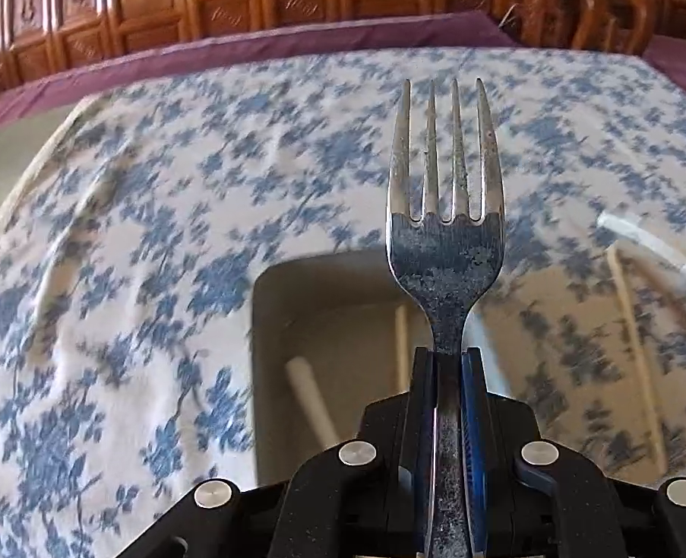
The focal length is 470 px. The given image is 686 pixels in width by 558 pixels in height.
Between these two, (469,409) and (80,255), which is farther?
(80,255)

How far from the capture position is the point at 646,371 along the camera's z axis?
0.832ft

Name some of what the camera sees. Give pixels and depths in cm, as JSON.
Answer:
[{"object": "grey metal tray", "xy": [273, 337], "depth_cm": 28.8}, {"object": "ladle", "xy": [668, 252], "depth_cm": 32.6}, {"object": "metal fork", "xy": [445, 258], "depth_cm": 11.8}]

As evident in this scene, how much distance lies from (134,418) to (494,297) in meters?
0.261

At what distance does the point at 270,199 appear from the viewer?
1.366 ft

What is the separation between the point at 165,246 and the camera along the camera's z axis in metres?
0.386

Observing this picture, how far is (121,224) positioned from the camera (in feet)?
1.356

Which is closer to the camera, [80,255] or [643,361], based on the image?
[643,361]

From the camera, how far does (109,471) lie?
0.817ft

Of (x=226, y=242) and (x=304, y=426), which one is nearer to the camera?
(x=304, y=426)

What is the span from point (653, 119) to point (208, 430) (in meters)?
0.614

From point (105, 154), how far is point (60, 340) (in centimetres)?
28.4

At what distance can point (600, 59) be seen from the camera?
0.647 meters

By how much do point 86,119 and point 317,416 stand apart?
0.591 meters

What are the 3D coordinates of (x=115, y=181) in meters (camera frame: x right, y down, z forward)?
(-0.258, -0.100, 0.469)

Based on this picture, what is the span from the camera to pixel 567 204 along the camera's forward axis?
380mm

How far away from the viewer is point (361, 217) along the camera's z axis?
389 millimetres

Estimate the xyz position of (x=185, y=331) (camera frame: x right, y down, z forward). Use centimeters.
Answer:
(-11.4, 3.8, 32.1)
